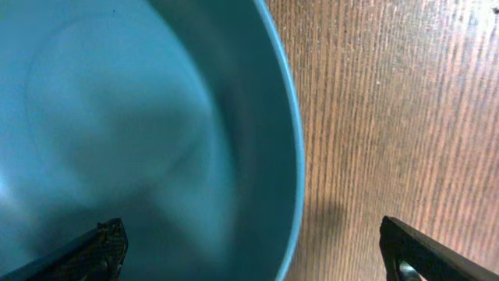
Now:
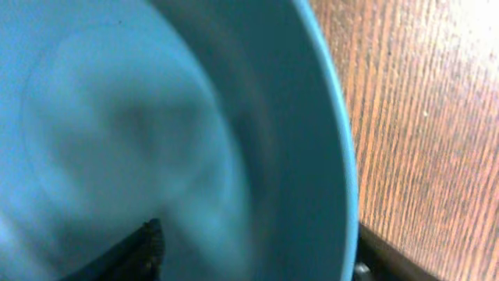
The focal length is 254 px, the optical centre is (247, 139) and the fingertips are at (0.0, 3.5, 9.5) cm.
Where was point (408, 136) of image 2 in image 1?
[365, 103]
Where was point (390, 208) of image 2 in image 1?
[354, 167]
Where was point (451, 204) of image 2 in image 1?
[404, 161]
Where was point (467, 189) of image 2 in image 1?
[415, 148]
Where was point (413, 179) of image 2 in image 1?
[371, 141]
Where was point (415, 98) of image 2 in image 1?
[369, 69]
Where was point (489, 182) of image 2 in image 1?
[433, 140]
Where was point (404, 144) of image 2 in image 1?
[362, 111]
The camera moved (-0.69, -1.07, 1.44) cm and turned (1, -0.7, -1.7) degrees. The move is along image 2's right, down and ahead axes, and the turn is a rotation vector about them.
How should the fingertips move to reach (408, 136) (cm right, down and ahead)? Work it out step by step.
Match in image 1: (365, 103)
Lens distortion: small
Corrected for the turn = (365, 103) rotated by (-1, 0.7, 1.7) degrees = (369, 111)
Parallax in x = 369 - 408 = -39 px
Pixels from centre = 369 - 247 = 122 px
Depth = (focal length × move right - pixels from centre × move ahead) / parallax = (254 × (-0.69) - 122 × 1.44) / (-39) = (-175.26 - 175.68) / (-39) = -350.94 / (-39) = 9.0 cm
Right of the camera = (x - centre x) × depth / focal length = (408 - 247) × 9.0 / 254 = 5.7 cm
Down from the camera = (y - centre y) × depth / focal length = (136 - 139) × 9.0 / 254 = -0.1 cm
From the fingertips = (right, down, depth) - fingertips = (5.7, -0.1, 9.0) - (0.0, 3.5, 9.5) = (5.7, -3.6, -0.5) cm
Between the fingers? no
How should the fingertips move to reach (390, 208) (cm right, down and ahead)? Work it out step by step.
Match in image 1: (354, 167)
Lens distortion: small
Corrected for the turn = (354, 167) rotated by (-1, 0.7, 1.7) degrees = (357, 175)
Parallax in x = 357 - 390 = -33 px
Pixels from centre = 357 - 247 = 110 px
Depth = (focal length × move right - pixels from centre × move ahead) / parallax = (254 × (-0.69) - 110 × 1.44) / (-33) = (-175.26 - 158.4) / (-33) = -333.66 / (-33) = 10.1 cm
Right of the camera = (x - centre x) × depth / focal length = (390 - 247) × 10.1 / 254 = 5.7 cm
Down from the camera = (y - centre y) × depth / focal length = (208 - 139) × 10.1 / 254 = 2.7 cm
From the fingertips = (right, down, depth) - fingertips = (5.7, 2.7, 10.1) - (0.0, 3.5, 9.5) = (5.7, -0.8, 0.6) cm
Between the fingers? no
